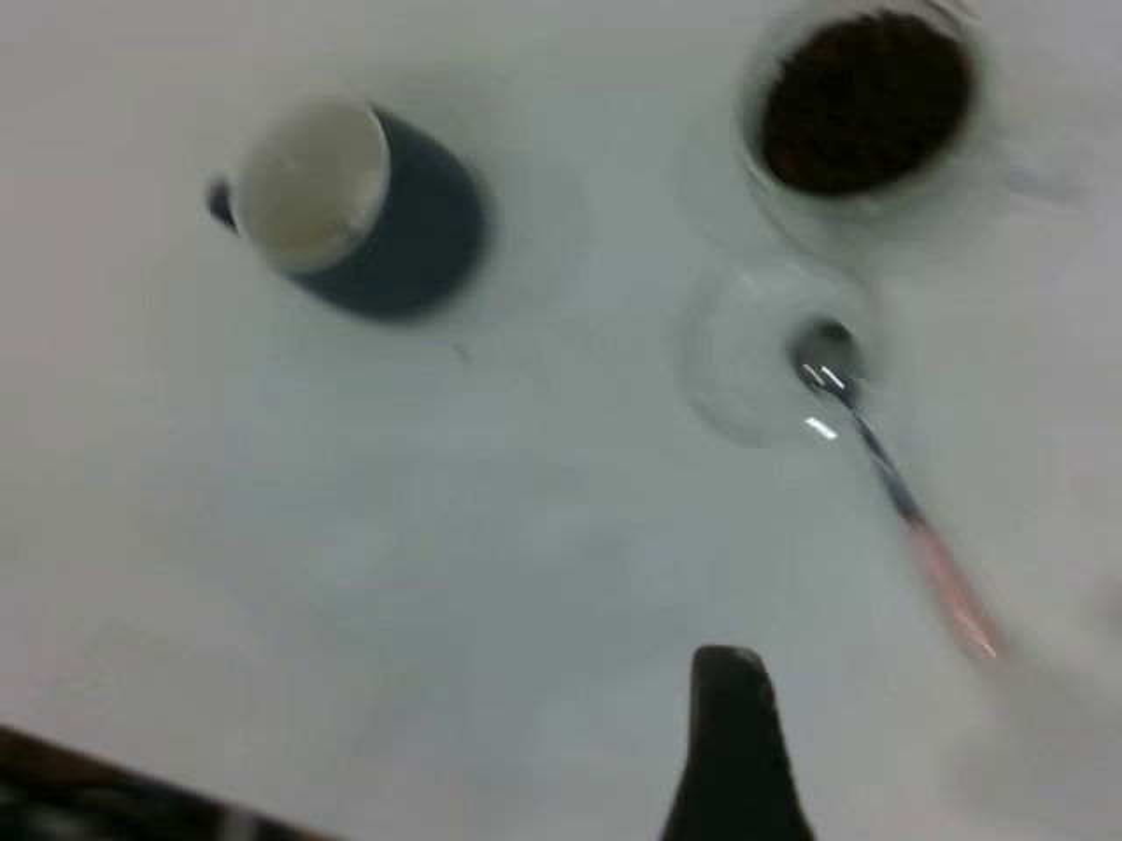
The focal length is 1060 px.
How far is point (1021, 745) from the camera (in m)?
0.402
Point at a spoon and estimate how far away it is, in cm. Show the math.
Location: (828, 363)
Edge pixels: (810, 327), (976, 659)
Size in pixels = √((976 − 810)² + (659 − 327)²) = 371 px
Actual size ≈ 14.6 cm
Distance = focal length × actual size ÷ size in pixels = 1060 × 14.6 ÷ 371 = 41.7 cm
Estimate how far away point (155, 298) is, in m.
0.588
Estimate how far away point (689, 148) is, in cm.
48.0
